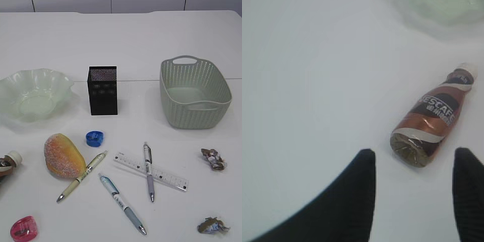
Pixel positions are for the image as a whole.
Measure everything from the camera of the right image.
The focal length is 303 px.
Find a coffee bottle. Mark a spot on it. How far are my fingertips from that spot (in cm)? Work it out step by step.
Where the fingertips would meet: at (414, 170), depth ≈ 12.0 cm
Coffee bottle: at (434, 117), depth ≈ 35.1 cm
Forward = object depth - fingertip depth = 35.1 - 12.0 = 23.1 cm
Right of the fingertips ≈ 2.8 cm
Down from the fingertips ≈ 0.0 cm
Straight-line distance = sqrt(forward^2 + right^2 + down^2) = sqrt(23.1^2 + 2.8^2 + 0.0^2) = 23.3 cm
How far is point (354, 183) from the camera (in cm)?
9.0
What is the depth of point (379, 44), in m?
0.501
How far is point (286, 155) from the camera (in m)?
0.370
